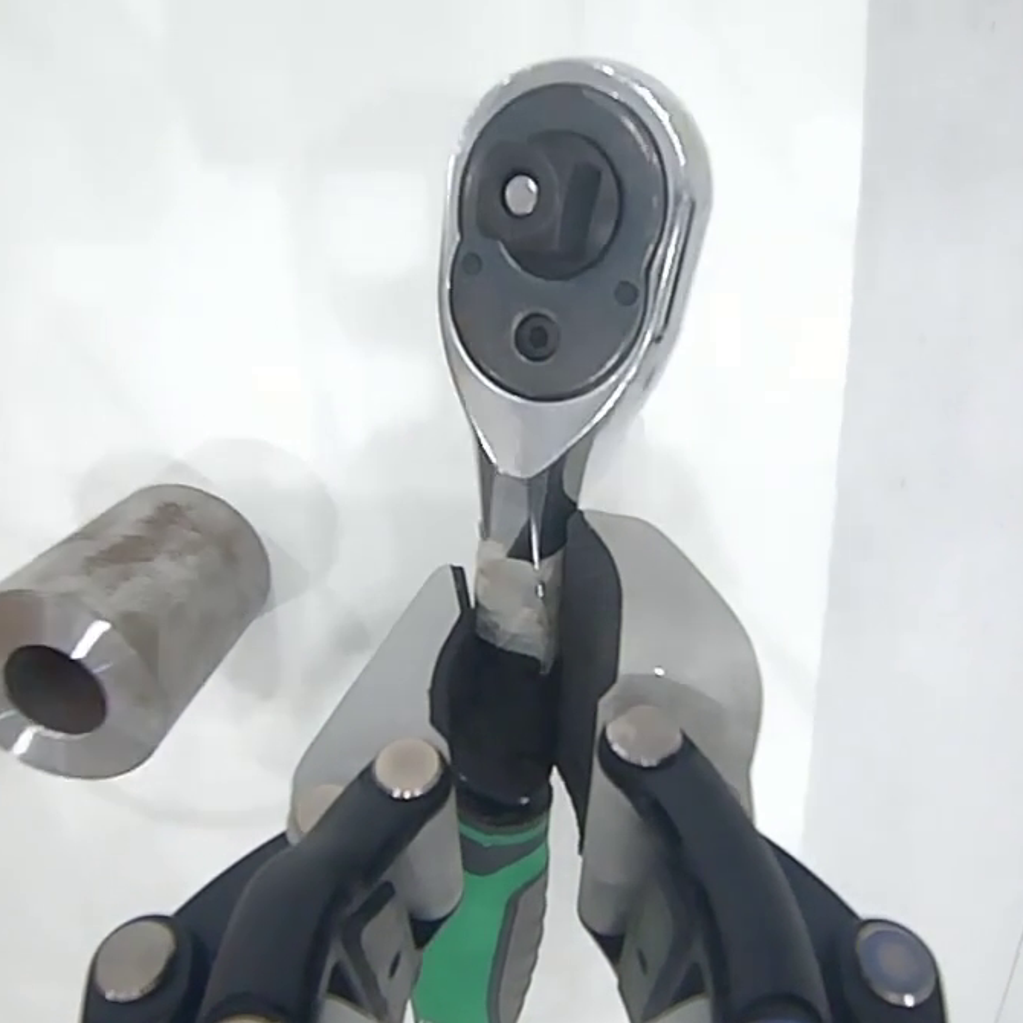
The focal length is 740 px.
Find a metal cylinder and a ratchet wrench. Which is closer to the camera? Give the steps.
Metal cylinder: at (104, 649), depth: about 11.4 cm
Ratchet wrench: at (573, 278), depth: about 9.0 cm
Compare the depths: 9.0 < 11.4
Closer: ratchet wrench
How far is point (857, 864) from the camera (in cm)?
93.0
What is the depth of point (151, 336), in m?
0.143
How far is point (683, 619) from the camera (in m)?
0.103
